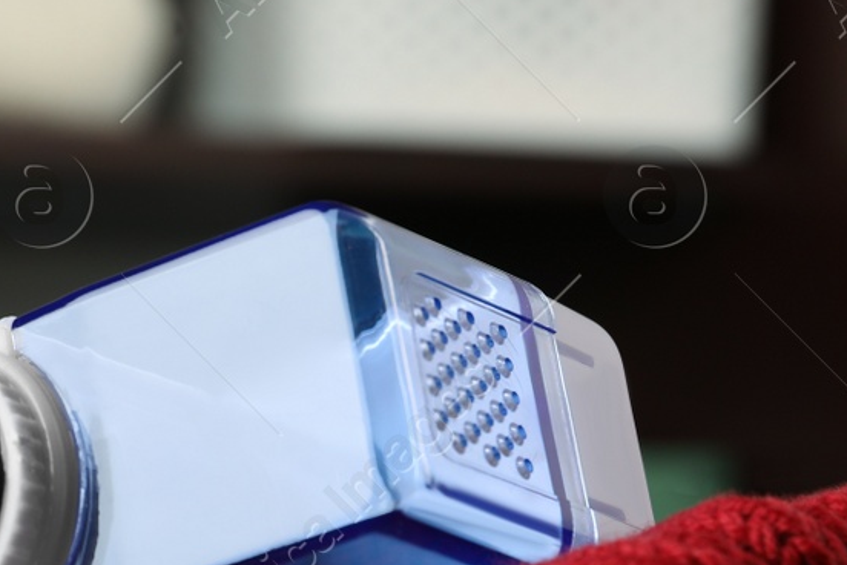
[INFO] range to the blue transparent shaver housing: 0.559 m.
